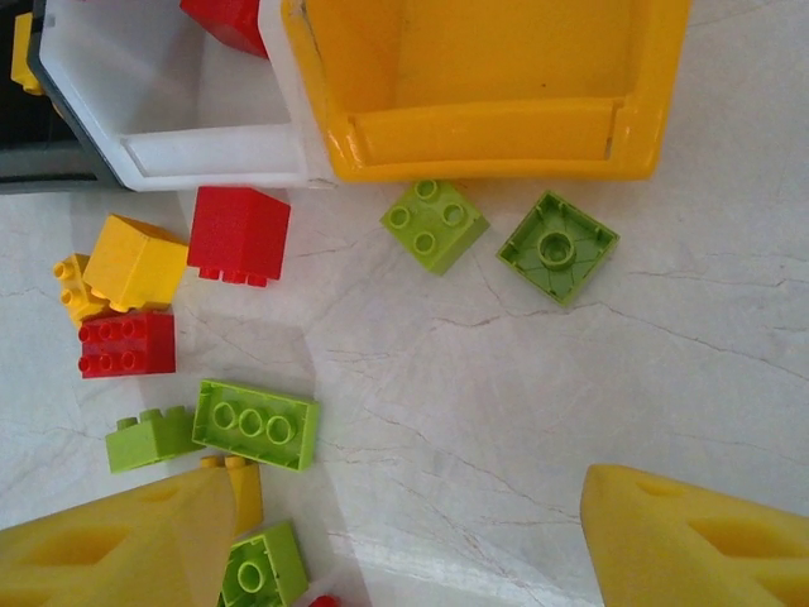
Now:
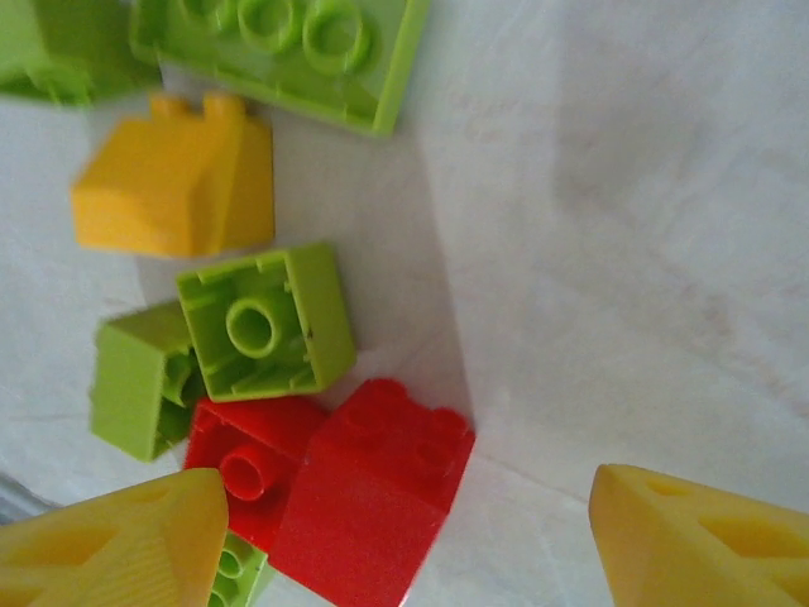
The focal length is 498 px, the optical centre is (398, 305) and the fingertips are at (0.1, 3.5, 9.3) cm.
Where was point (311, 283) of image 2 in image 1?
[279, 548]
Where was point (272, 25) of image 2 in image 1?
[253, 426]
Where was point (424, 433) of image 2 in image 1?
out of view
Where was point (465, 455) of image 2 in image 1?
out of view
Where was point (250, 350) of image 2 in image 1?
[250, 589]
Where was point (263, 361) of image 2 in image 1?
[258, 595]
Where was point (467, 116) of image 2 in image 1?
[344, 454]
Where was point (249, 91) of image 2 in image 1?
[246, 454]
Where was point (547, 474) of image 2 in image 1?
out of view
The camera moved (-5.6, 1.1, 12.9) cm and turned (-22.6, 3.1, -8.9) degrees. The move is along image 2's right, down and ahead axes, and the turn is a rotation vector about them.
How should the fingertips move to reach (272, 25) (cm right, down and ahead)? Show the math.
Match in image 1: (253, 426)
Lens distortion: small
Corrected for the turn = (253, 426) rotated by (22.6, -3.1, 8.9) degrees = (223, 201)
Shift in y = 201 − 25 = 176 px
Pixels from centre = 201 − 305 = -104 px
Depth = (focal length × move down − pixels from centre × move ahead) ÷ shift = (498 × 1.1 − (-104) × 12.9) ÷ 176 = (547.8 − (-1341.6)) ÷ 176 = 1889.4 ÷ 176 = 10.7 cm
Right of the camera = (x − centre x) × depth ÷ focal length = (272 − 398) × 10.7 ÷ 498 = -2.7 cm
Down from the camera = (y − centre y) × depth ÷ focal length = (25 − 305) × 10.7 ÷ 498 = -6.0 cm
From the fingertips = (right, down, depth) − fingertips = (-2.7, -6.0, 10.7) − (0.1, 3.5, 9.3) = (-2.8, -9.5, 1.4) cm
Would the fingertips close on that exact spot? no
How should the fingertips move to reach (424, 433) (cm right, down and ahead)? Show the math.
Match in image 1: out of view, so can't triangulate
Depth ≈ 10.9 cm
Right of the camera = (x − centre x) × depth ÷ focal length = (424 − 398) × 10.9 ÷ 498 = 0.6 cm
Down from the camera = (y − centre y) × depth ÷ focal length = (433 − 305) × 10.9 ÷ 498 = 2.8 cm
From the fingertips = (right, down, depth) − fingertips = (0.6, 2.8, 10.9) − (0.1, 3.5, 9.3) = (0.5, -0.7, 1.6) cm
Would the fingertips close on that exact spot? no
